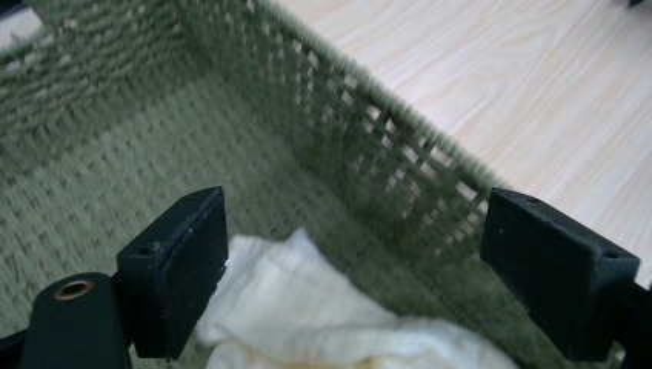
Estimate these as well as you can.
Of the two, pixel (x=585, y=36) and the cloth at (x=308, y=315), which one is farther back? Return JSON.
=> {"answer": "pixel (x=585, y=36)"}
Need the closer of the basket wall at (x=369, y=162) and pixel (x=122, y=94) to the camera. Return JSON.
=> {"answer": "basket wall at (x=369, y=162)"}
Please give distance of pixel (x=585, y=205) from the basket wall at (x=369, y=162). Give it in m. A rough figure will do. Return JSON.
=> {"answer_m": 0.19}
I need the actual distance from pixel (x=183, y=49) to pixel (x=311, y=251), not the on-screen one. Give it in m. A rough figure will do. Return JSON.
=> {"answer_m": 0.23}
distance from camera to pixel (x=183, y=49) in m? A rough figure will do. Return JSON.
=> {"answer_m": 0.30}
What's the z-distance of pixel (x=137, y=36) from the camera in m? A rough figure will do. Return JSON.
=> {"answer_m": 0.27}
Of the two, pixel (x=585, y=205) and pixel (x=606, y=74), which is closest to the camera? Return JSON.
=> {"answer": "pixel (x=585, y=205)"}
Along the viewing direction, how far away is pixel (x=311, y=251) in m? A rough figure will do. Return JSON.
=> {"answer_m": 0.20}
